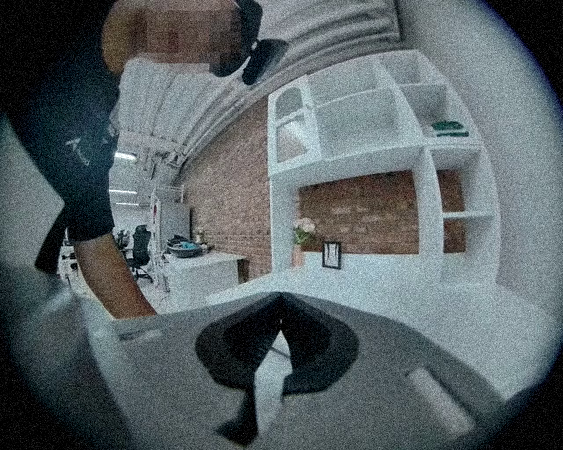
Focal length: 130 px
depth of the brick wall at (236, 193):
143.4 centimetres.
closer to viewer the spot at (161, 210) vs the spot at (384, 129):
The spot at (384, 129).
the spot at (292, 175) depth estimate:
69.1 centimetres.
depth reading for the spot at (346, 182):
77.2 centimetres.
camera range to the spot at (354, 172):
63.1 centimetres.
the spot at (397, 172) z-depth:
59.3 centimetres.
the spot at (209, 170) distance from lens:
191.8 centimetres.
